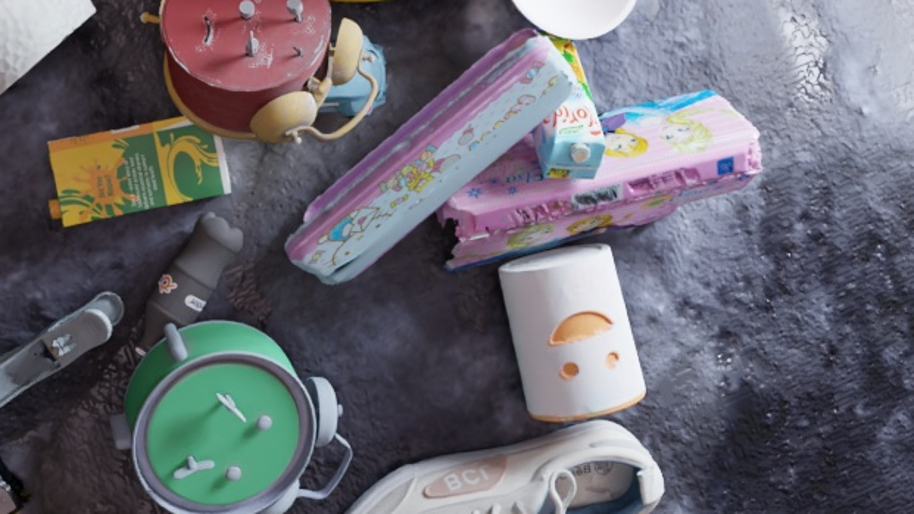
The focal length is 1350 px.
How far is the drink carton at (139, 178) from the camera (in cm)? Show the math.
Opposite edges: (49, 202), (228, 166)
True size ≈ 12.6 cm
Apparent size = √((228 - 49)² + (202 - 166)²) = 183 px
Distance = focal length × true size / apparent size = 1350 × 12.6 / 183 = 93.0 cm
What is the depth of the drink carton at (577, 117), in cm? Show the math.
Opposite edges: (548, 36), (580, 179)
True size ≈ 10.1 cm
Apparent size = √((580 - 548)² + (179 - 36)²) = 147 px
Distance = focal length × true size / apparent size = 1350 × 10.1 / 147 = 92.8 cm
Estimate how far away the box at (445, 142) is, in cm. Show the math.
Opposite edges: (296, 267), (556, 49)
True size ≈ 22.2 cm
Apparent size = √((556 - 296)² + (267 - 49)²) = 339 px
Distance = focal length × true size / apparent size = 1350 × 22.2 / 339 = 88.4 cm
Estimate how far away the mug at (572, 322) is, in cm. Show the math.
Opposite edges: (553, 249), (592, 418)
True size ≈ 12.1 cm
Apparent size = √((592 - 553)² + (418 - 249)²) = 173 px
Distance = focal length × true size / apparent size = 1350 × 12.1 / 173 = 94.4 cm
